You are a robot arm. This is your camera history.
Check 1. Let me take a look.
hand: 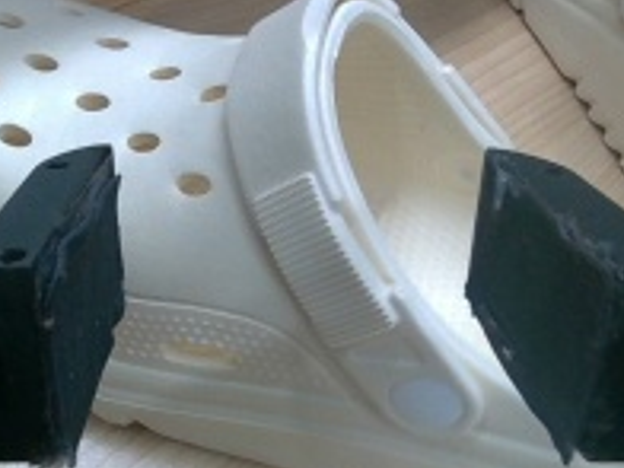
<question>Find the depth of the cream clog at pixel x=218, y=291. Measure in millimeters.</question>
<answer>161mm</answer>
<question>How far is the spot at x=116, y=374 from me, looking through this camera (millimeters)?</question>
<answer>175mm</answer>
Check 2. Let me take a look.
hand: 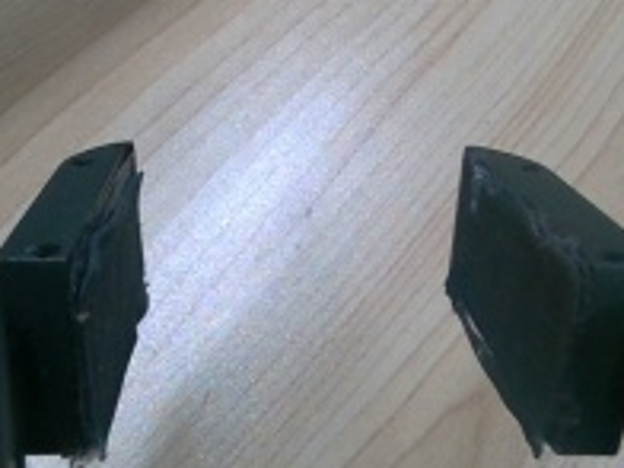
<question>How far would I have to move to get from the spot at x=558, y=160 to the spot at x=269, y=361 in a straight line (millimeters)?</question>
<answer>93mm</answer>
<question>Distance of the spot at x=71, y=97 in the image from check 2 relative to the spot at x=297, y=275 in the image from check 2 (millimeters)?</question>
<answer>74mm</answer>
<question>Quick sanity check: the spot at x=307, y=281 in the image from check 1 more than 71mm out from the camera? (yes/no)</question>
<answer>yes</answer>
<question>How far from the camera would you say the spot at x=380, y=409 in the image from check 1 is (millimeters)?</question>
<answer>166mm</answer>
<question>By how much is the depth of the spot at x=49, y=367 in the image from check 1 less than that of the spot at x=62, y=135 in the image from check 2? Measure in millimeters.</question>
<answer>88mm</answer>
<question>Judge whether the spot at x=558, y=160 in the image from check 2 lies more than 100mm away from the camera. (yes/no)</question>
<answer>yes</answer>
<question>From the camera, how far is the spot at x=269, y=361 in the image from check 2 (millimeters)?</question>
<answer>144mm</answer>
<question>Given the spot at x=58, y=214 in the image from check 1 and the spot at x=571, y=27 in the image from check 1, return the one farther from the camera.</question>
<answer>the spot at x=571, y=27 in the image from check 1</answer>
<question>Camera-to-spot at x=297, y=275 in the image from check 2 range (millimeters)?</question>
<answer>155mm</answer>
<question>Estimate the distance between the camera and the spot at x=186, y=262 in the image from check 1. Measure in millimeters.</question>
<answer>161mm</answer>
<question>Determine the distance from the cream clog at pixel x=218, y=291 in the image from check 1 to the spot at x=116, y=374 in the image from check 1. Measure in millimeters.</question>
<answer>39mm</answer>
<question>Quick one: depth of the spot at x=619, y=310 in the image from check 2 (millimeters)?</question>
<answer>80mm</answer>
